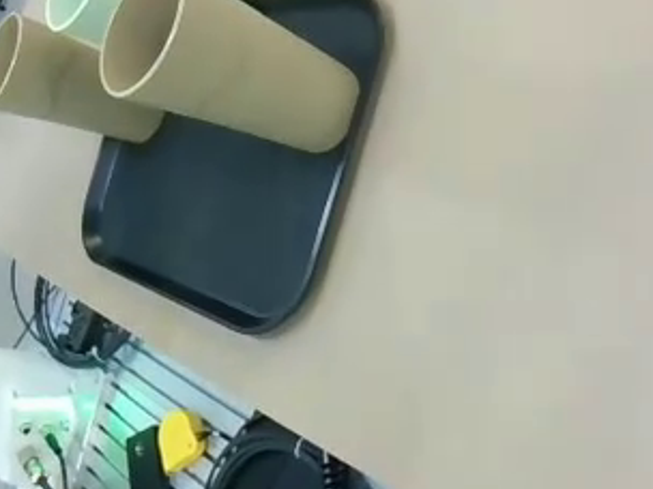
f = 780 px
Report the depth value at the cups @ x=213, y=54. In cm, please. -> 42.6 cm
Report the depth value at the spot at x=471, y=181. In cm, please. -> 44.9 cm
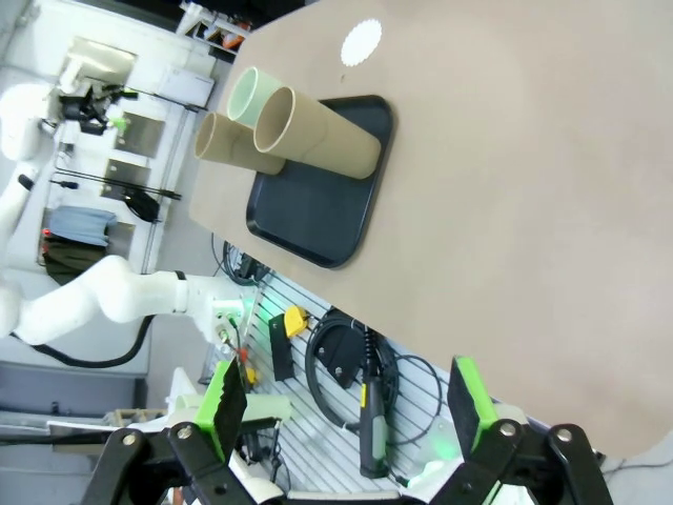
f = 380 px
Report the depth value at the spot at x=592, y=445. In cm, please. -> 25.9 cm
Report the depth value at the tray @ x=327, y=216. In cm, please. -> 57.3 cm
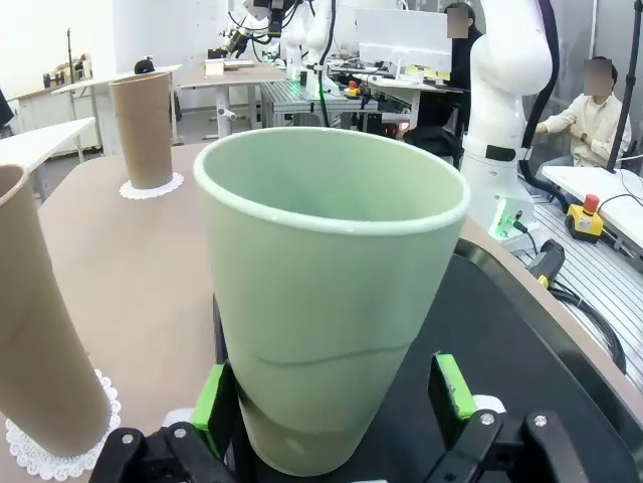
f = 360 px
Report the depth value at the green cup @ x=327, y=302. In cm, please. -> 9.0 cm
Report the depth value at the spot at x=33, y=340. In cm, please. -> 12.2 cm
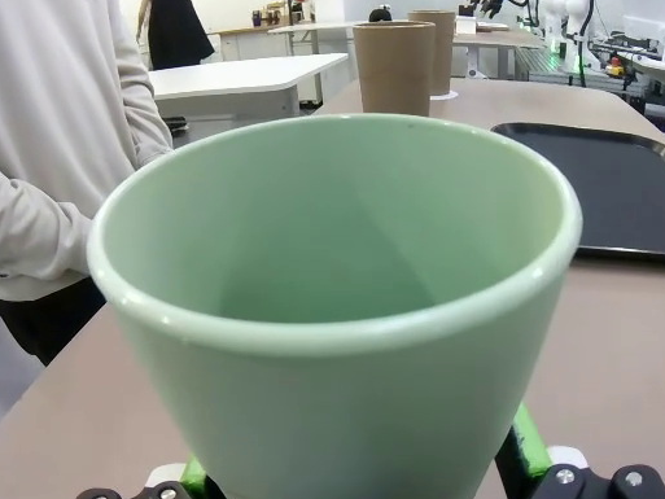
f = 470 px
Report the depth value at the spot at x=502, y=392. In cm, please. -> 6.6 cm
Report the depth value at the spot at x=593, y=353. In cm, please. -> 24.8 cm
